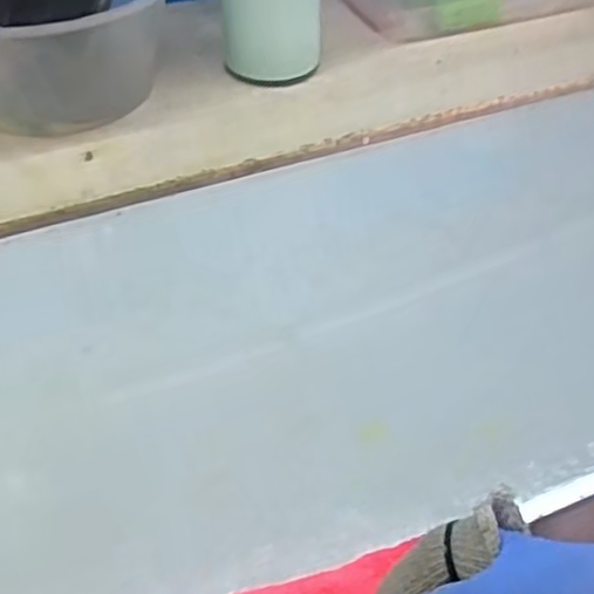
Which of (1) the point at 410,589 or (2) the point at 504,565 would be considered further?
(1) the point at 410,589

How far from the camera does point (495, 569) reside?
0.678 feet

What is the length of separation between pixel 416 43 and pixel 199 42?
152 mm

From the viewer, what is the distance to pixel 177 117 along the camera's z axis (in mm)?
473

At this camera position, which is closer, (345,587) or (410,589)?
(410,589)

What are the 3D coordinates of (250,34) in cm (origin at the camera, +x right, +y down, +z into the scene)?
(-2.9, -16.5, 48.9)

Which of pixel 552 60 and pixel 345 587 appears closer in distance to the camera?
pixel 345 587

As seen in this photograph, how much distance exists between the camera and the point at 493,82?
0.509m

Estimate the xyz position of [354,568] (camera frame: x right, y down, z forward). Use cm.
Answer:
(1.9, 8.8, 25.7)

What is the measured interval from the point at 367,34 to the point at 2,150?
26.6 cm

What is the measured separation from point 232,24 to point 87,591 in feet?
1.321

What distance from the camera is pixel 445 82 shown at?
1.673 ft

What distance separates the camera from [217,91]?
49.3 centimetres

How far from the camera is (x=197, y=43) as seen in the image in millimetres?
538

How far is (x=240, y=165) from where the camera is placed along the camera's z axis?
17.48 inches

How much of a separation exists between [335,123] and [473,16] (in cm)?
16.1

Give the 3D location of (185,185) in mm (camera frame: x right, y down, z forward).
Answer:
(-62, -62, 436)

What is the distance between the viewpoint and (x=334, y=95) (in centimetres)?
49.8

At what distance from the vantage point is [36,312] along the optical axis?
54.4cm

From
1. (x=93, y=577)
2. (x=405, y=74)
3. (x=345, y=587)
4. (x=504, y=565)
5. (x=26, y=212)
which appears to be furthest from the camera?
(x=93, y=577)

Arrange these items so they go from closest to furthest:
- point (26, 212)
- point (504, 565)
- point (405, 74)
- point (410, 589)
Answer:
point (504, 565), point (410, 589), point (26, 212), point (405, 74)

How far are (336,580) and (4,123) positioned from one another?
0.340 m

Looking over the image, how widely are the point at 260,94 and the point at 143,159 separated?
0.097 m
